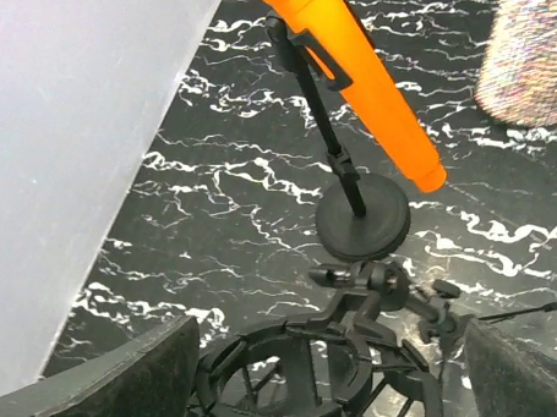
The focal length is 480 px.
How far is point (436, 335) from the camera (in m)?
0.494
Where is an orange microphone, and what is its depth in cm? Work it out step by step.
Location: (315, 11)
Edges: (330, 88), (373, 52)
Size in pixels = sqrt((373 - 330)^2 + (88 - 52)^2) = 56 px
Physical size ≈ 3.5 cm
Depth = focal length * physical size / size in pixels = 480 * 3.5 / 56 = 30.0 cm
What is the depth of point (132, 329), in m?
0.598
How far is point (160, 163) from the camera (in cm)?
68.8
